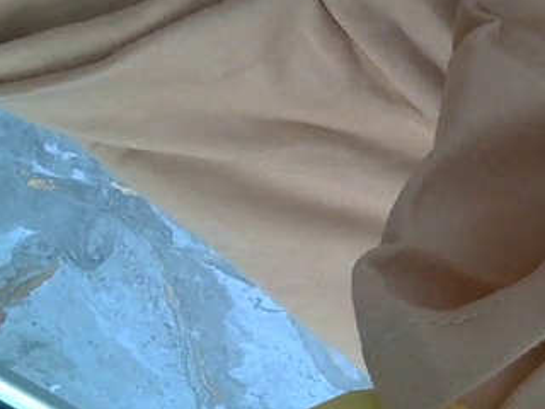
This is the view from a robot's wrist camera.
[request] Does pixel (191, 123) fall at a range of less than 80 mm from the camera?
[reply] no
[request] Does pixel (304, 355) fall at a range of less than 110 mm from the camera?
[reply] no
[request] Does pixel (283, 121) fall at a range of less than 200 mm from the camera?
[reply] yes
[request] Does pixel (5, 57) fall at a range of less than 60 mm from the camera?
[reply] no
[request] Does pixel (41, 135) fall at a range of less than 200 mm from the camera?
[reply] yes
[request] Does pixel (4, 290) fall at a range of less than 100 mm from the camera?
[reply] no
